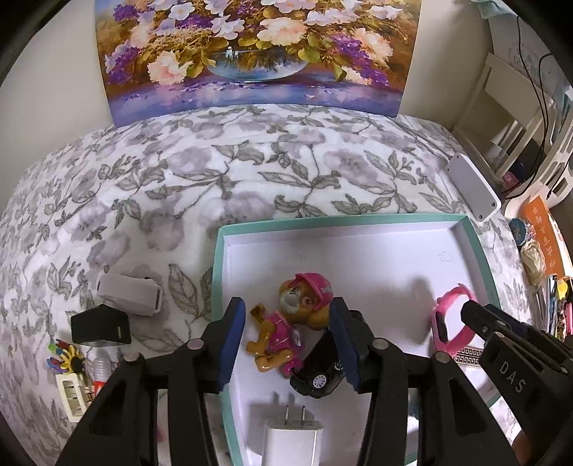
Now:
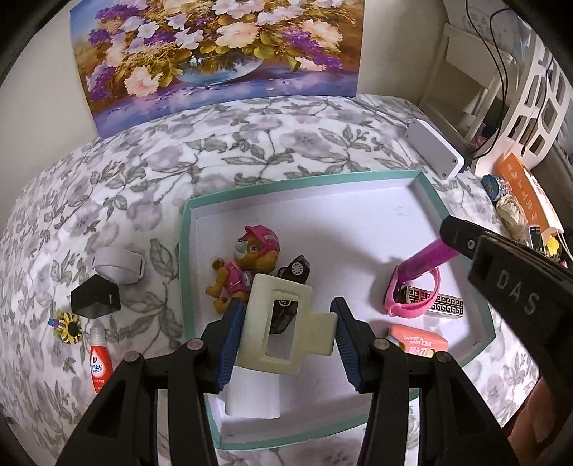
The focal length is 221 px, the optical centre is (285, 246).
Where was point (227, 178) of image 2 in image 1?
[265, 198]
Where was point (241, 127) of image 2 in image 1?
[279, 136]
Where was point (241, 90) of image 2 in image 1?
[278, 93]
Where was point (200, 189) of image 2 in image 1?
[232, 208]
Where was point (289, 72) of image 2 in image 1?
[333, 82]
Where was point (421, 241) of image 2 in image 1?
hidden
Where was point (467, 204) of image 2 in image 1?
[497, 248]
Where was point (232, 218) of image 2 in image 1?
[273, 252]
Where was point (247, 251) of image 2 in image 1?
[300, 305]
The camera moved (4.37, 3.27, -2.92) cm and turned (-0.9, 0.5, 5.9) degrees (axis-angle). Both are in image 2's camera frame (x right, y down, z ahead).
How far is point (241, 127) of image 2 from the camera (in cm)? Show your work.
Same point in image 1: (279, 136)
Lens distortion: too large to triangulate
Depth by eye ≈ 30.8 cm
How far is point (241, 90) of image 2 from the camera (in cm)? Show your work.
Same point in image 1: (278, 93)
Lens distortion: too large to triangulate
Depth by eye ≈ 34.6 cm
